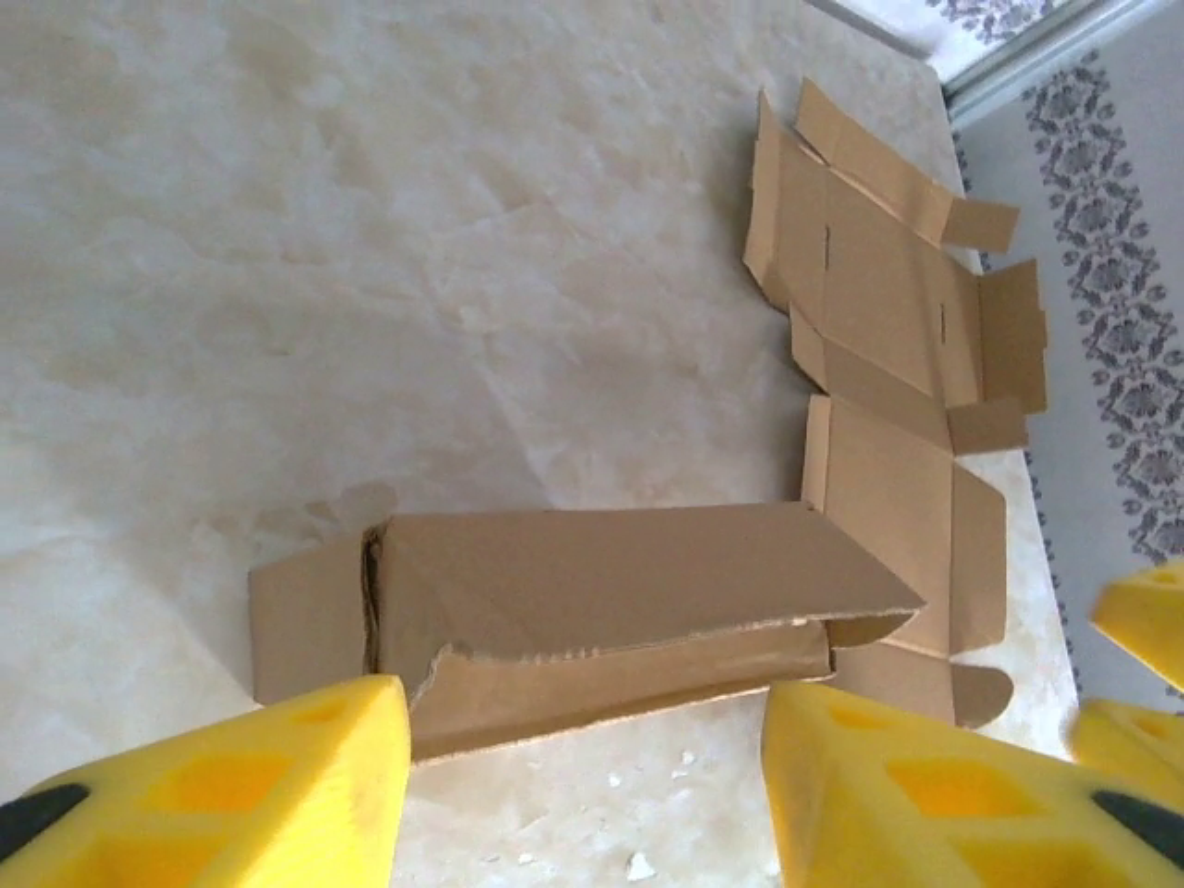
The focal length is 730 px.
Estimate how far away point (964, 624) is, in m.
0.519
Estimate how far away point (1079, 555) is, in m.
0.666
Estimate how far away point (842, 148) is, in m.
0.569
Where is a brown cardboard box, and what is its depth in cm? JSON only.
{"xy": [524, 624], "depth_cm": 14.9}
